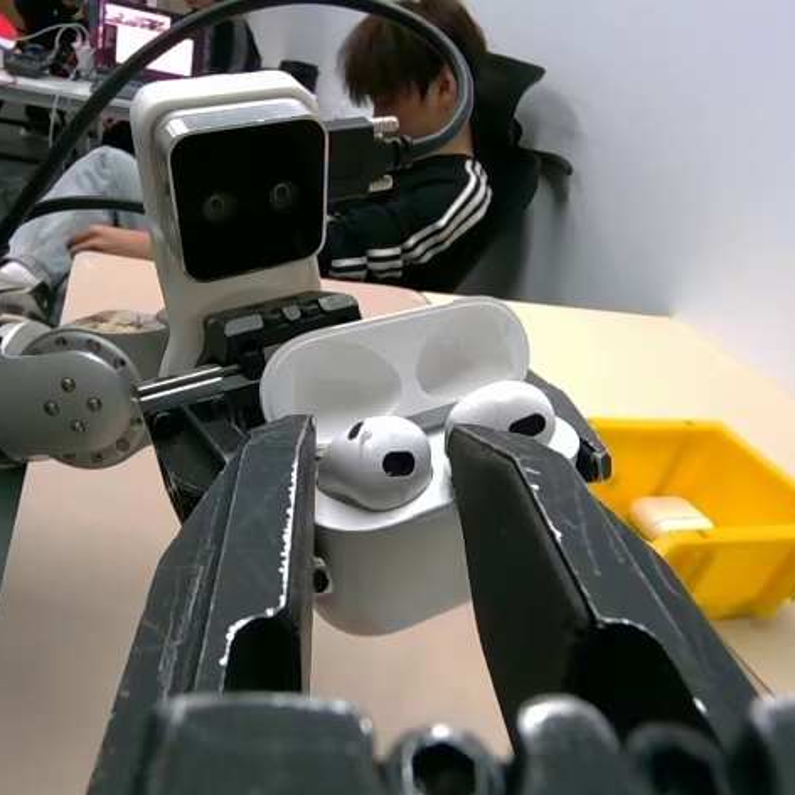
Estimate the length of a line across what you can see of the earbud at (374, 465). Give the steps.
Real span ≈ 1.5 cm
Edges: (374, 416), (374, 511)
Span in pixels = 511 - 416 = 95 px
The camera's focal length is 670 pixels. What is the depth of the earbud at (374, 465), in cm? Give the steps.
Distance from the camera = focal length * real span / span in pixels = 670 * 1.5 / 95 = 10.6 cm
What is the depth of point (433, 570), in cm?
11.3
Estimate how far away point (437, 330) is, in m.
0.13
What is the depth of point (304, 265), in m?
0.19
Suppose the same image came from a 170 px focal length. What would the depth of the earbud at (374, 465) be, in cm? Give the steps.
Distance from the camera = focal length * real span / span in pixels = 170 * 1.5 / 95 = 2.7 cm
